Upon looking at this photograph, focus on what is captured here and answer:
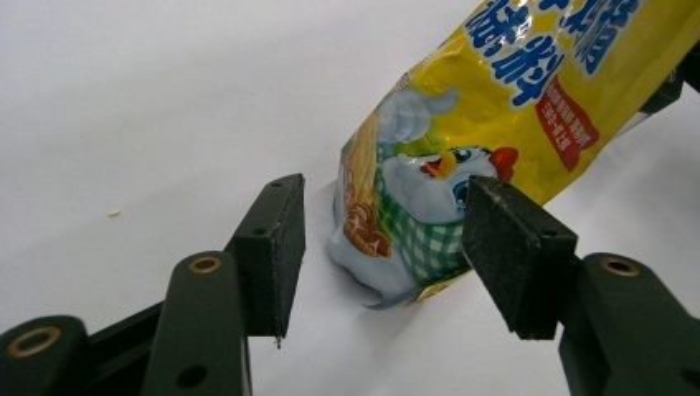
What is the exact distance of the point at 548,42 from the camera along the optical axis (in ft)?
0.40

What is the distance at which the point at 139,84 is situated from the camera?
202 millimetres

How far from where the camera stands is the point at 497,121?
127 mm

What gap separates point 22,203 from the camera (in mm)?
157

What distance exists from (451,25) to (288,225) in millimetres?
329

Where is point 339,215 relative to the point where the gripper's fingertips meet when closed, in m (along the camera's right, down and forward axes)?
(-0.015, 0.007, 0.070)

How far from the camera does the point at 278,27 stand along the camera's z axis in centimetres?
26.3

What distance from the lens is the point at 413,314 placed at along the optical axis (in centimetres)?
19.3

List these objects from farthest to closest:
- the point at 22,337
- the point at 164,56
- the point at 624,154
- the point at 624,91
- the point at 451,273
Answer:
the point at 624,154, the point at 164,56, the point at 451,273, the point at 624,91, the point at 22,337

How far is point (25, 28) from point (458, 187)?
24.3 centimetres

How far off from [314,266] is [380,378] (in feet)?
0.21

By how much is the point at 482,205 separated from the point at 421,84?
69mm

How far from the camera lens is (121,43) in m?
0.21

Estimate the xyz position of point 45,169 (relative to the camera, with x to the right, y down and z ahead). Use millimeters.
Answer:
(-142, -14, 166)

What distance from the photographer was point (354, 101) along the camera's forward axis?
253 millimetres

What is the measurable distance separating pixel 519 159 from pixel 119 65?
0.709 ft

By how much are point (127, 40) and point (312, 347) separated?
207 millimetres

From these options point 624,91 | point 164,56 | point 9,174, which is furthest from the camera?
point 164,56

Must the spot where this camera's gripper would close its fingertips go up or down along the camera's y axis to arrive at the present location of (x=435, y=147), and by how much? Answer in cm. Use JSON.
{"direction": "up", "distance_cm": 2.1}

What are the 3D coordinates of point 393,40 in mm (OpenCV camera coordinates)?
(37, -134, 302)

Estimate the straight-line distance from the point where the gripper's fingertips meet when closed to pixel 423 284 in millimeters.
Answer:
47

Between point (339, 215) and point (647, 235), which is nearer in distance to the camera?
point (339, 215)

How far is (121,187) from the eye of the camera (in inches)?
6.82

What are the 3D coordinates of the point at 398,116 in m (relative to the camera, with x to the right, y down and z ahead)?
(0.020, -0.034, 0.147)

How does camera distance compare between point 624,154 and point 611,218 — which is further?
point 624,154

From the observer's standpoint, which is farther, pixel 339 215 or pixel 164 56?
pixel 164 56

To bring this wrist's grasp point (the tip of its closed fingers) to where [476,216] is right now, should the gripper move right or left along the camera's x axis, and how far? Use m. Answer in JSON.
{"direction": "right", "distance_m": 0.024}
